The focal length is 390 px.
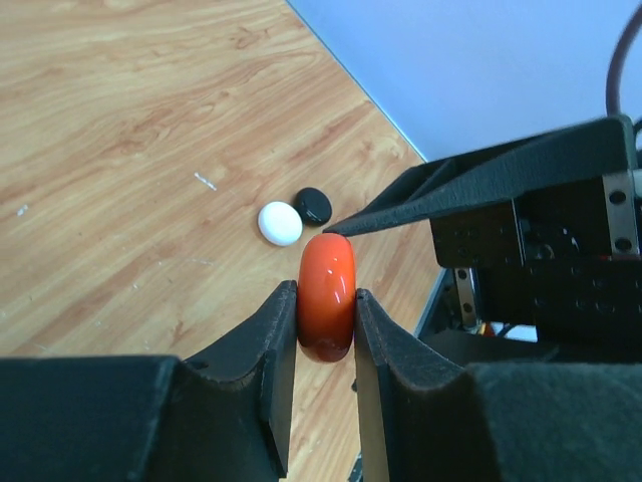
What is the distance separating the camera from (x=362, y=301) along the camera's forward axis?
0.123 meters

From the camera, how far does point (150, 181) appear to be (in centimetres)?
36.5

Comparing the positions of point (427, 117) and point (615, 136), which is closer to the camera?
point (615, 136)

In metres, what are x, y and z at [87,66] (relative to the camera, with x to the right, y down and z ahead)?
(-0.233, -0.172, 0.376)

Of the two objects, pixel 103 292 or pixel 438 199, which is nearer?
pixel 438 199

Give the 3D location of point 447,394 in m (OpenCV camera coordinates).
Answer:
(0.013, 0.016, 0.041)

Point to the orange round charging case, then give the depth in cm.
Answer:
[328, 281], 12.9 cm

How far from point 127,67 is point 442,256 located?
1.243 feet

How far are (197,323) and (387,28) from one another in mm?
607

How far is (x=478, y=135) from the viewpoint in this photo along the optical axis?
28.13 inches

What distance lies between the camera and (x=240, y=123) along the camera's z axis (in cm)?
46.6

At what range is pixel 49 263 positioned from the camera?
0.946 ft

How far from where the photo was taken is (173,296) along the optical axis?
33.3cm

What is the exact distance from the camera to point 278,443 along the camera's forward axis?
91 millimetres

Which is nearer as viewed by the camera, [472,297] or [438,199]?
[438,199]

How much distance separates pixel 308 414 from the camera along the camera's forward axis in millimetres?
361

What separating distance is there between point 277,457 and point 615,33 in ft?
2.325

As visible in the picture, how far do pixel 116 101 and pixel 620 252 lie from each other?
0.418 meters
